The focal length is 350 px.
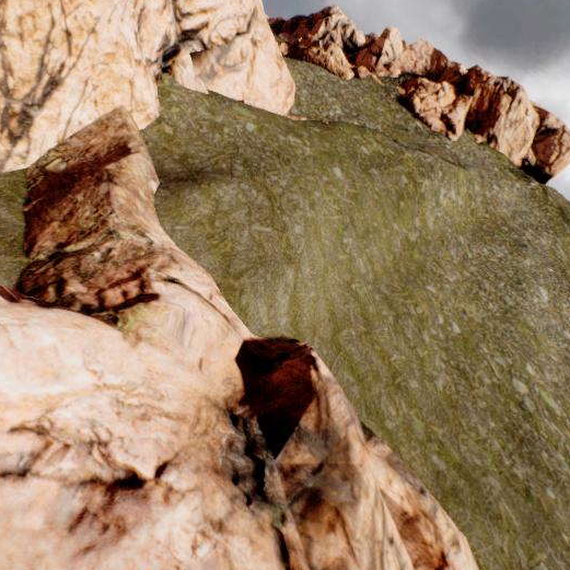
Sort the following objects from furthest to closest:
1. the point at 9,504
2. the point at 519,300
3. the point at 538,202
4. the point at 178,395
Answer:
the point at 538,202 → the point at 519,300 → the point at 178,395 → the point at 9,504

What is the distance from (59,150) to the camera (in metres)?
14.8

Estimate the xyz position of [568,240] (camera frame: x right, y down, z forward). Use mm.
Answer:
(44867, -7196, 56493)

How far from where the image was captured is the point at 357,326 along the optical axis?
66.0 ft

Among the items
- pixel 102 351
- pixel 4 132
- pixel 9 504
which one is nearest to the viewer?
pixel 9 504

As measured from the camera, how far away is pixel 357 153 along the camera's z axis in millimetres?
30203

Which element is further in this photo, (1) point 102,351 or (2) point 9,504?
(1) point 102,351

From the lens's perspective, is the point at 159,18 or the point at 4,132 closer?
the point at 4,132

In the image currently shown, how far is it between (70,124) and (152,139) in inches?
172

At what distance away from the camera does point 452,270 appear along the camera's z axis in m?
32.0

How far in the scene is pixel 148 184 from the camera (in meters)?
14.9

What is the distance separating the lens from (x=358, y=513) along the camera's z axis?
374 inches

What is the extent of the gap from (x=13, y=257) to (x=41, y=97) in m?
6.87

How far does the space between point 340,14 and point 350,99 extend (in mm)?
35086

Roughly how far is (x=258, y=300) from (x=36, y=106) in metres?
11.7

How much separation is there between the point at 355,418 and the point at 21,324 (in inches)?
405

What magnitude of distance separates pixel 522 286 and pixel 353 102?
35948 millimetres

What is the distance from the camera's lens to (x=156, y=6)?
1839cm

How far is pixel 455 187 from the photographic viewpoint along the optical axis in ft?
132

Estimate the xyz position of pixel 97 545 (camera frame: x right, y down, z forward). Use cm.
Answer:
(-321, 445, 602)

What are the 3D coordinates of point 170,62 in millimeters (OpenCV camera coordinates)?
(-7275, -14047, 21597)

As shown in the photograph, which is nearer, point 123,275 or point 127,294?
point 127,294

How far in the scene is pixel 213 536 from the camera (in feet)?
24.3
